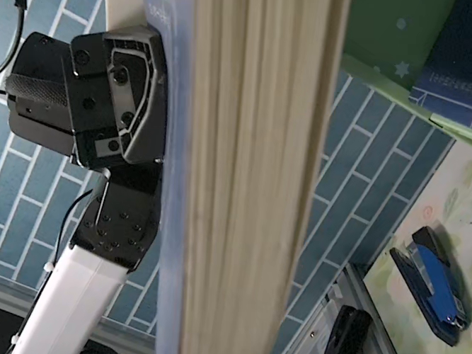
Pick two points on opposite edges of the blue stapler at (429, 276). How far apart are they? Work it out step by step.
Actual span: about 12.4 cm
Opposite edges: (411, 243), (460, 332)
Span in pixels = sqrt((460 - 411)^2 + (332 - 243)^2) = 102 px
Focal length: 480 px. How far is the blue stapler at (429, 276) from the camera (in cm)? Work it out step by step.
Distance from the camera = focal length * actual span / span in pixels = 480 * 12.4 / 102 = 58.4 cm
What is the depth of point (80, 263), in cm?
36.5
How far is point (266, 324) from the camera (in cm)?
7.0
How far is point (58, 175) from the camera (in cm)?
73.7
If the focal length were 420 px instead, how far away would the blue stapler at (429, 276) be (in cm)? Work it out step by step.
Distance from the camera = focal length * actual span / span in pixels = 420 * 12.4 / 102 = 51.1 cm
